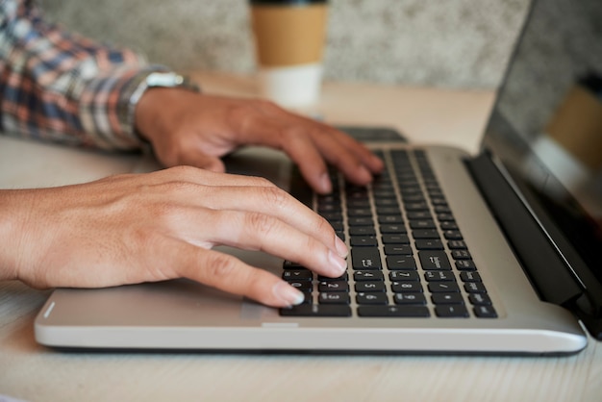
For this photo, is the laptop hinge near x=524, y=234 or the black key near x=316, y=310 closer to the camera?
The black key.

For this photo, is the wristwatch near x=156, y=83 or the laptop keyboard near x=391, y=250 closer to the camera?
The laptop keyboard.

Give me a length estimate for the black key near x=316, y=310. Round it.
0.03 metres.

